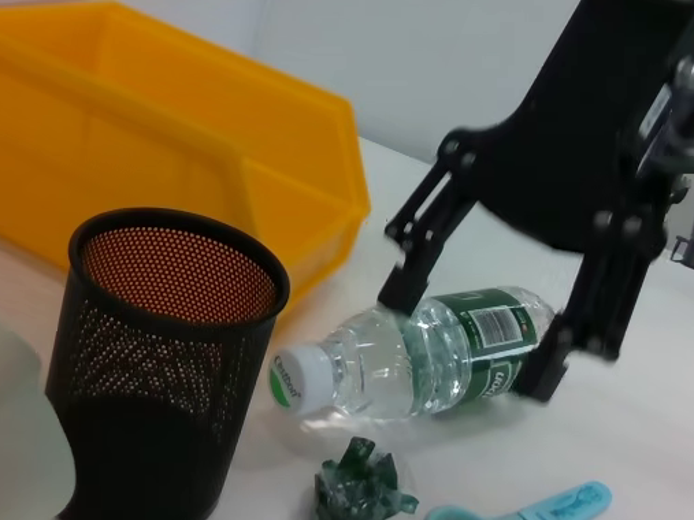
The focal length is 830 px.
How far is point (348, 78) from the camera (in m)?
0.845
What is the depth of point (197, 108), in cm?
53.8
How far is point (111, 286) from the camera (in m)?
0.342
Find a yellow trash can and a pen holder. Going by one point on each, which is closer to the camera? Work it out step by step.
Yellow trash can: at (156, 125), depth ≈ 40.3 cm
Pen holder: at (164, 372), depth ≈ 28.9 cm
Comparison: 28.9 < 40.3
Closer: pen holder
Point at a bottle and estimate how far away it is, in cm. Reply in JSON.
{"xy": [431, 353], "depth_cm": 41.8}
